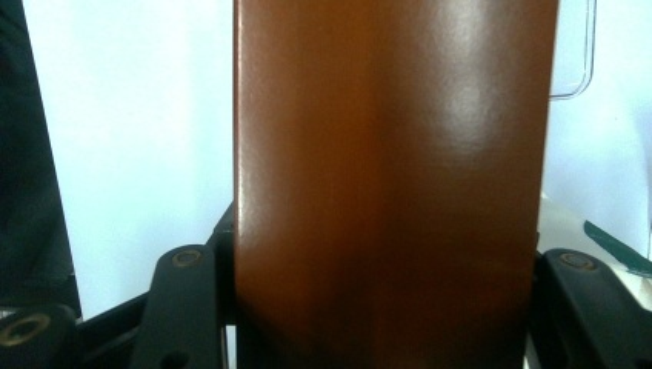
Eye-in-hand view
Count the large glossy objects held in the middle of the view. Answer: Just one
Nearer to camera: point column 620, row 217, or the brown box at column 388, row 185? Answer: the brown box at column 388, row 185
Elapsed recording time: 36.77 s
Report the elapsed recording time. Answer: The elapsed recording time is 36.77 s.
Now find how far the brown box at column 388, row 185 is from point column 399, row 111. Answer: ~1.5 centimetres
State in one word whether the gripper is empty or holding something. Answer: Holding
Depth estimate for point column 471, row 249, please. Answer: ~6.9 centimetres
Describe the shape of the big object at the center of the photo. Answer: It looks like a rectangular block with long, straight sides.
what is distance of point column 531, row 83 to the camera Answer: ~6.4 centimetres
